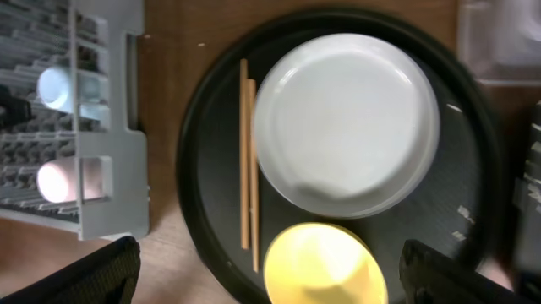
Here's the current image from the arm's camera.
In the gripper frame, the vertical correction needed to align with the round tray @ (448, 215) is 0.09 m down.
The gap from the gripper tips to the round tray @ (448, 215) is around 0.24 m.
